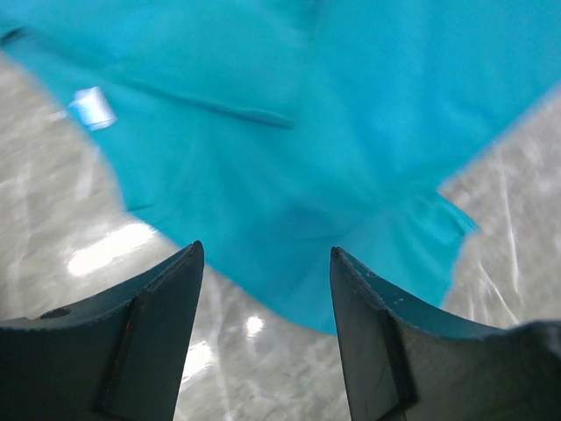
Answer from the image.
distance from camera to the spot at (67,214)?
0.260 metres
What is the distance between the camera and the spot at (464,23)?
0.319 metres
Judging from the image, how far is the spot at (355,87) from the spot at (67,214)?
0.257 metres
